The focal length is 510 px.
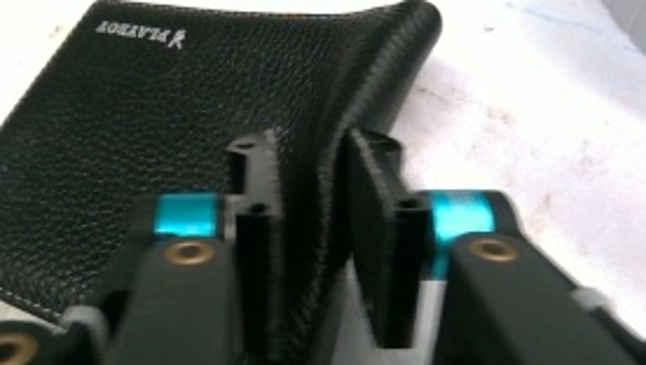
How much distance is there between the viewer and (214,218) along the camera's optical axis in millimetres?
81

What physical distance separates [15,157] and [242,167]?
7.6 cm

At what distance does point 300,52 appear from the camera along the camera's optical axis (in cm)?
12.8

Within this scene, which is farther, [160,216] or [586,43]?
[586,43]

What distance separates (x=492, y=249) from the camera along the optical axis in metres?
0.07

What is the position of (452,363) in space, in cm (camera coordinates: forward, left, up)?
(7.3, -1.8, -2.6)

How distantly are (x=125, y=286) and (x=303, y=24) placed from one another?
0.09m

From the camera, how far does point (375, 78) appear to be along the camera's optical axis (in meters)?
0.11

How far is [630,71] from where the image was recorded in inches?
5.23

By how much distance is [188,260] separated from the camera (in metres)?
0.07

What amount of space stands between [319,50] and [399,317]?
6.8 centimetres

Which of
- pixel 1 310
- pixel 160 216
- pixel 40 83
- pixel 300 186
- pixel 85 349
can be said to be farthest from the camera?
pixel 40 83

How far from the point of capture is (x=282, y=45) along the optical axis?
13.4 cm

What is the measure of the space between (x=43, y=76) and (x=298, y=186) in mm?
95

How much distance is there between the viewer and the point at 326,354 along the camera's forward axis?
0.09 m

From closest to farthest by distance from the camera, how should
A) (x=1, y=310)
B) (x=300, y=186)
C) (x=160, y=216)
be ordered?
(x=160, y=216) → (x=300, y=186) → (x=1, y=310)

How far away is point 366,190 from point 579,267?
0.05m

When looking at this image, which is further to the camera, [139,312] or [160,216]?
[160,216]

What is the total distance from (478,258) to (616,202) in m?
0.06

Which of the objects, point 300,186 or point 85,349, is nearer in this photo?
point 85,349

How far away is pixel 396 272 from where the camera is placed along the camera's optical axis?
0.08 meters

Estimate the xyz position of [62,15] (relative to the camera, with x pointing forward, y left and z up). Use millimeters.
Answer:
(183, 97, 63)

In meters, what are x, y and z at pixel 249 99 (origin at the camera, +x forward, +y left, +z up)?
(0.126, 0.019, 0.021)
